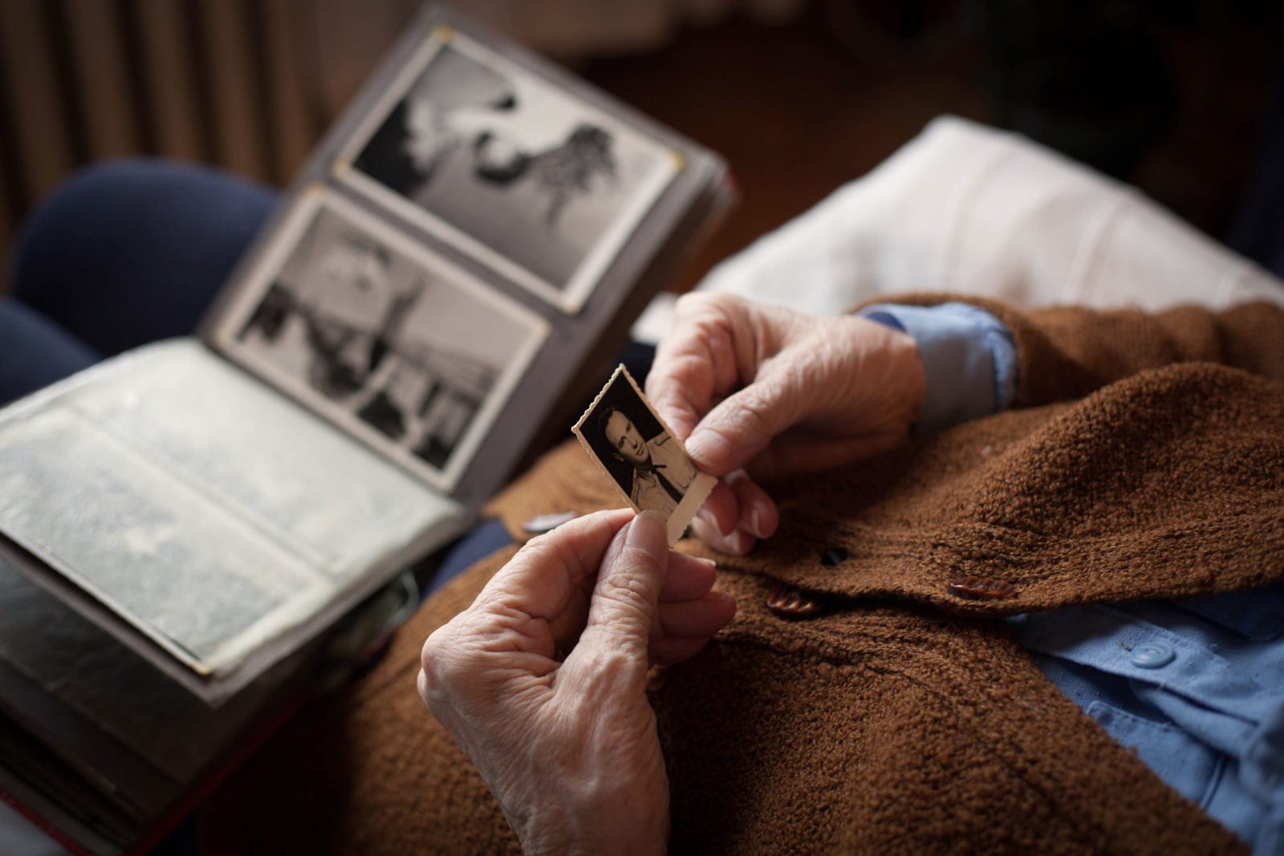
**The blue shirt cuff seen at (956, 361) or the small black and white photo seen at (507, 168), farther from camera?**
the small black and white photo

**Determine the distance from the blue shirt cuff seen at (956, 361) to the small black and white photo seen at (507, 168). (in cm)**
22.9 cm

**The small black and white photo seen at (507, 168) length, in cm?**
13.7 cm

